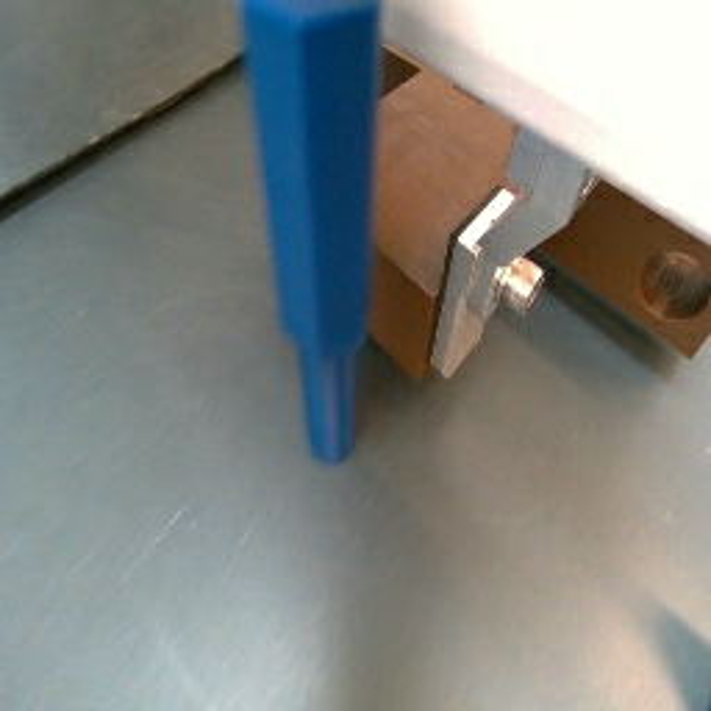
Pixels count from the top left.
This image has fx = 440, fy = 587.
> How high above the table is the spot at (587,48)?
~9.6 cm
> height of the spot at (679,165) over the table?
~8.9 cm
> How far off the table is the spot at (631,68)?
~9.6 cm
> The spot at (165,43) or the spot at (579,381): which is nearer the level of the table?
the spot at (579,381)
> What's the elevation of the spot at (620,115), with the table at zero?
~9.1 cm
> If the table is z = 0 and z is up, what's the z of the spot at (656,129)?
~9.2 cm
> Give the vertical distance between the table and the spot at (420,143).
~3.6 cm
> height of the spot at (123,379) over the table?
~0.0 cm
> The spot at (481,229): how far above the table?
~5.2 cm
